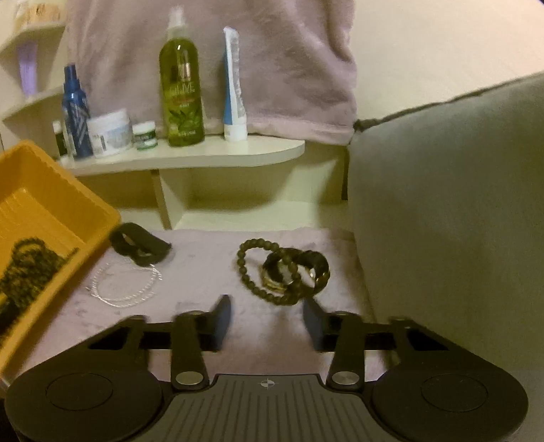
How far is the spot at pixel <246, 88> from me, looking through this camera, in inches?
11.6 inches

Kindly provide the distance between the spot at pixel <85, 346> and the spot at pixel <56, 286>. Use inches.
7.8 inches

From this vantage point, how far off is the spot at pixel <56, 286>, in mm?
184 millimeters

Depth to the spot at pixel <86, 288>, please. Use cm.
22.5 centimeters

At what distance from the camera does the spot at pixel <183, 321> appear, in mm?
81 millimeters

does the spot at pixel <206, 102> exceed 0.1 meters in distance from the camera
yes

